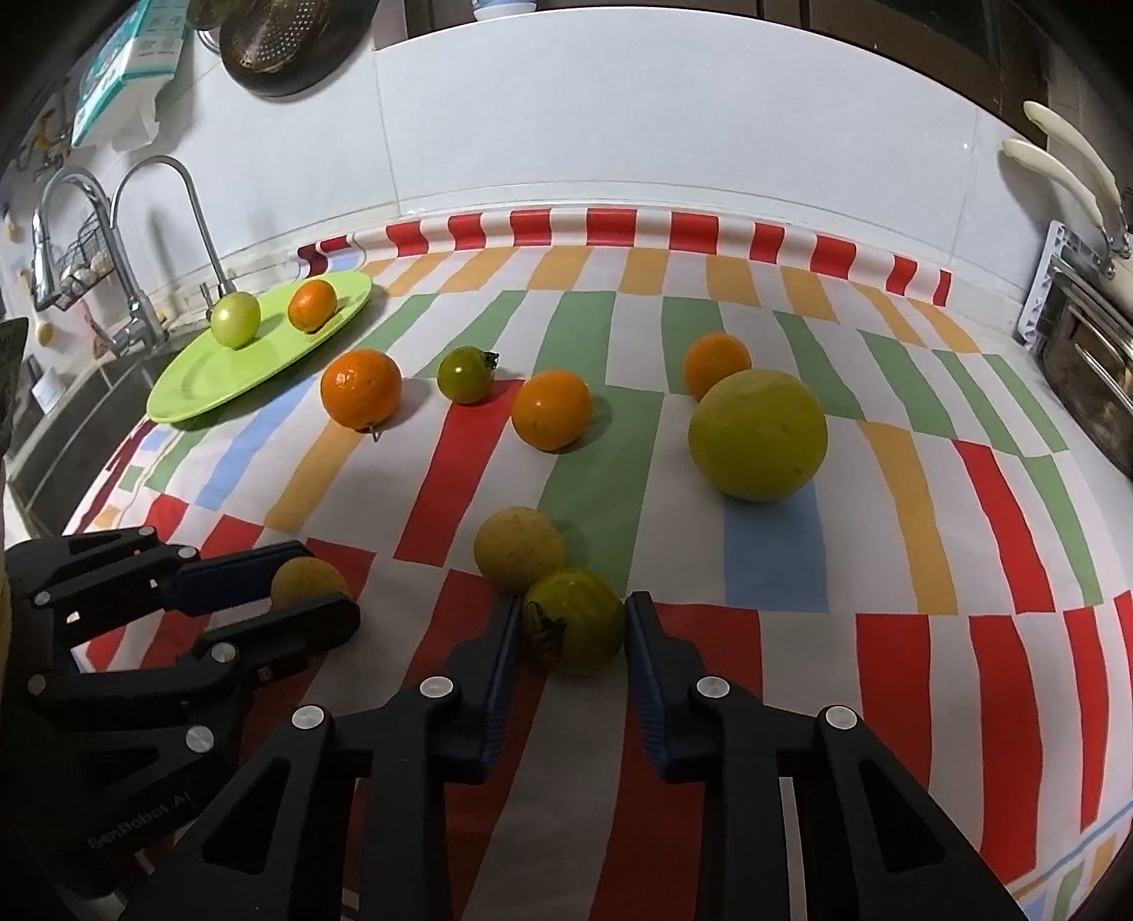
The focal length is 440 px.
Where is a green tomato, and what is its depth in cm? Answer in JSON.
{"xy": [466, 372], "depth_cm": 19.4}
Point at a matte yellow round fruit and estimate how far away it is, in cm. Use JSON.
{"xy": [304, 577], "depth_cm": 11.8}
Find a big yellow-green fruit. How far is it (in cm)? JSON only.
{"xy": [757, 430], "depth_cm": 13.2}
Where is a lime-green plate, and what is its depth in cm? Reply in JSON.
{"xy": [206, 375], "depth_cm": 26.3}
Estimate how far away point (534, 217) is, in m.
0.345
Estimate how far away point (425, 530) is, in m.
0.158
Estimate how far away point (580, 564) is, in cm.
14.6
